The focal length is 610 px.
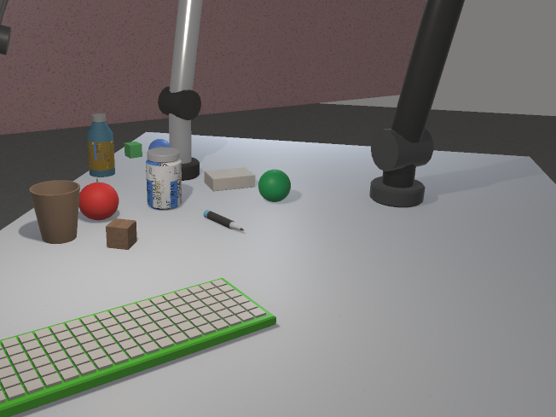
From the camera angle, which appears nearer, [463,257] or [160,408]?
[160,408]

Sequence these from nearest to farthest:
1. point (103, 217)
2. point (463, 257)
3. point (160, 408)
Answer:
1. point (160, 408)
2. point (463, 257)
3. point (103, 217)

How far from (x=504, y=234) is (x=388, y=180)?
0.800ft

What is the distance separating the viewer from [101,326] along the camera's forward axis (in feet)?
2.423

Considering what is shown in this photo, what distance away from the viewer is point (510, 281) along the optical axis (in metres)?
0.941

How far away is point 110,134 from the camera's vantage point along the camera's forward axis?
52.32 inches

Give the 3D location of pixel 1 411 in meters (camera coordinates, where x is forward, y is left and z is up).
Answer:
(0.594, 0.275, -0.202)

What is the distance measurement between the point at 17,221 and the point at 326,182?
2.137 feet

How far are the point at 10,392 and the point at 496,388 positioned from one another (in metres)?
0.521

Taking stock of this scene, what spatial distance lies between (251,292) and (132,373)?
24.2 cm

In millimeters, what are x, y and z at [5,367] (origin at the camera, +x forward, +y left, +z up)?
(654, 298, -173)

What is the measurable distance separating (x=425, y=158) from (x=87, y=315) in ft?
2.415

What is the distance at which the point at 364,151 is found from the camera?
5.364 feet

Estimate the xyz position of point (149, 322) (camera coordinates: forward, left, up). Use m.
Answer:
(0.752, 0.159, -0.142)

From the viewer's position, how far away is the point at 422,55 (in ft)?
3.661

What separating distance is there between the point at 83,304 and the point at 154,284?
0.109 metres

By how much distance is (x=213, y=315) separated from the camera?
2.539 feet

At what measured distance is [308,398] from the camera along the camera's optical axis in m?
0.656

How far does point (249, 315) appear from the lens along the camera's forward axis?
2.553ft

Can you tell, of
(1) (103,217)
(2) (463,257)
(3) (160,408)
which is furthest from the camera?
(1) (103,217)

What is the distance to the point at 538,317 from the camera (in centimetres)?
84.3

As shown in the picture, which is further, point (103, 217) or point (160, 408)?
point (103, 217)
